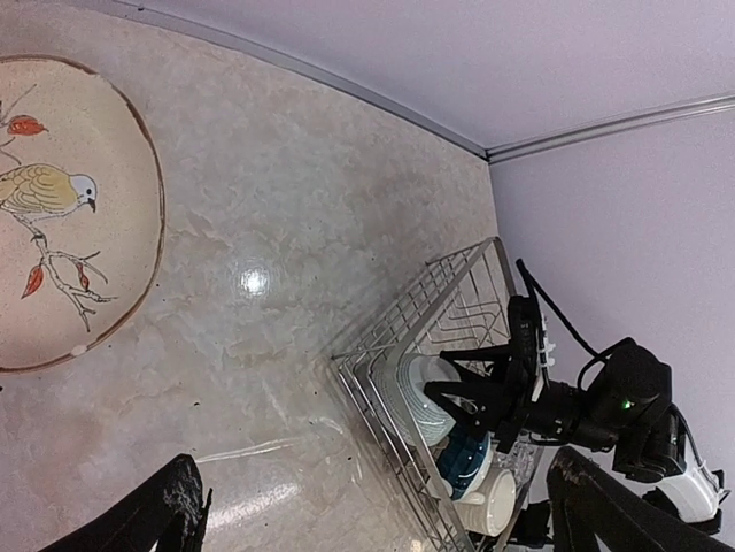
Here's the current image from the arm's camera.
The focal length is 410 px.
[request] Which way should the end effector shift to line up with the plate at pixel (80, 167), left or right?
[reply] Left
[request] fingers to the bird how far
[reply] Approx. 25.2 centimeters
[request] Robot self-check: advance 30 centimeters in gripper direction; still short of the plate at pixel (80, 167)? Yes or no?
[reply] No
